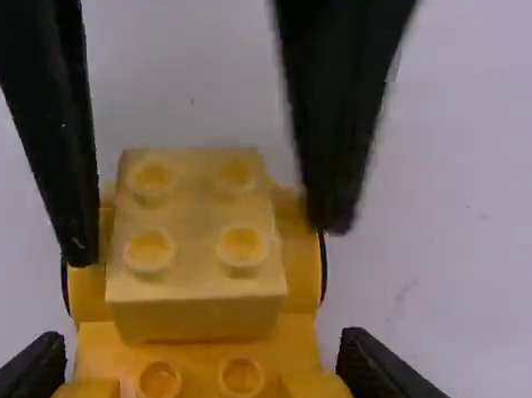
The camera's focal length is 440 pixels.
the yellow toy-brick car @ (199, 356) left-right offset:
0.2 cm left
